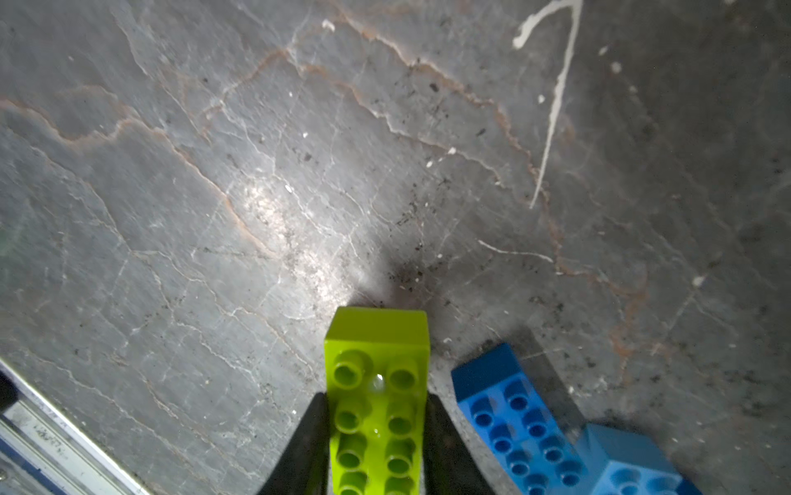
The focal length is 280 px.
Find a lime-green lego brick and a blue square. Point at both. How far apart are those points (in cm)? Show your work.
Lime-green lego brick: pixel (377, 347), depth: about 8.2 cm
Blue square: pixel (498, 399), depth: about 11.9 cm
Offset in the image plane: about 6.1 cm
Depth offset = 11.9 - 8.2 = 3.7 cm
Total distance = sqrt(offset in the image plane^2 + depth offset^2) = sqrt(6.1^2 + 3.7^2) = 7.1 cm
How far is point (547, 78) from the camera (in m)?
0.10
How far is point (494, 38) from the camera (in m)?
0.10
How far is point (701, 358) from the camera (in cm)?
12.5
